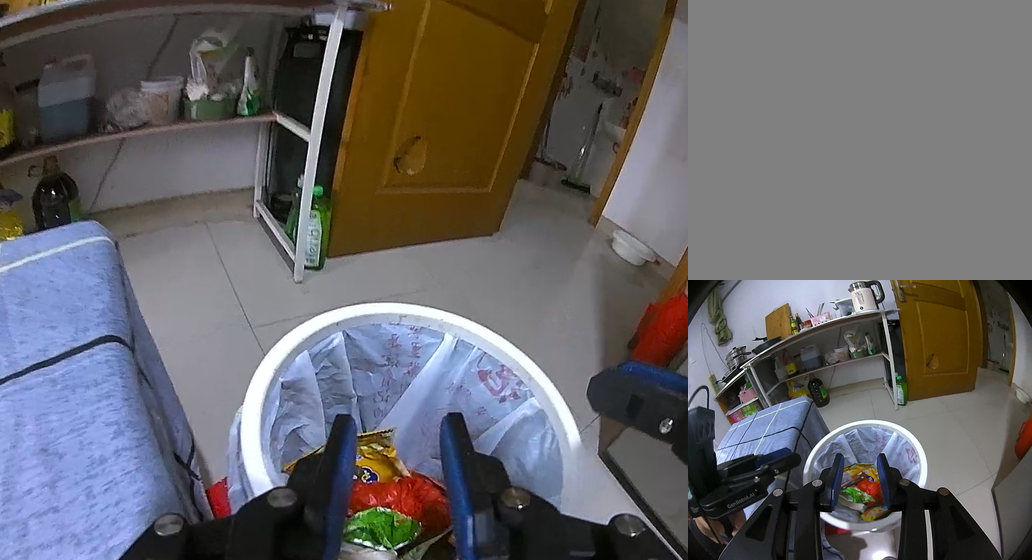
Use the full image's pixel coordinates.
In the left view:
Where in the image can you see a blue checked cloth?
[11, 396]

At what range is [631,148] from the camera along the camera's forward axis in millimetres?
1723

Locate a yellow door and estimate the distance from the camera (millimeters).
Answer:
[451,85], 986 millimeters

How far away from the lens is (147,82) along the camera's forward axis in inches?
31.56

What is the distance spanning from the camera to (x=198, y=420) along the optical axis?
0.640 meters

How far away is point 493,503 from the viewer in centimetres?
7.2

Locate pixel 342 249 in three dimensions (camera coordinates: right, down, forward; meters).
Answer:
(-0.007, -0.091, 1.149)

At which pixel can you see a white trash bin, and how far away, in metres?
[283,358], 0.259 metres

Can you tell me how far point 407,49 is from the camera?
0.858m

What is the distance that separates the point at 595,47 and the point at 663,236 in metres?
1.816

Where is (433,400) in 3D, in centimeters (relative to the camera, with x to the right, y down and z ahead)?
(8.1, 11.0, 32.8)

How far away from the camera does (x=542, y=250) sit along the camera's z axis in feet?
4.966

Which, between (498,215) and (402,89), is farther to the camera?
(498,215)

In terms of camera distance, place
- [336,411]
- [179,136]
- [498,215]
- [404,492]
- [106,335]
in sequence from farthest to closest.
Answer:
[498,215] → [179,136] → [336,411] → [404,492] → [106,335]

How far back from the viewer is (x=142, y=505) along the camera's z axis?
0.140 m

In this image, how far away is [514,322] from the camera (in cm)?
103.3

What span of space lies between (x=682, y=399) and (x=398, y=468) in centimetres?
28.3

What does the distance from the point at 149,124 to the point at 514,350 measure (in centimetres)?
97.9

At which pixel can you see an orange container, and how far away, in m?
[664,327], 0.772 m

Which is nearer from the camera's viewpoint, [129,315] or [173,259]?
[129,315]

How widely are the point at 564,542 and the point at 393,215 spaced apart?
45.68 inches
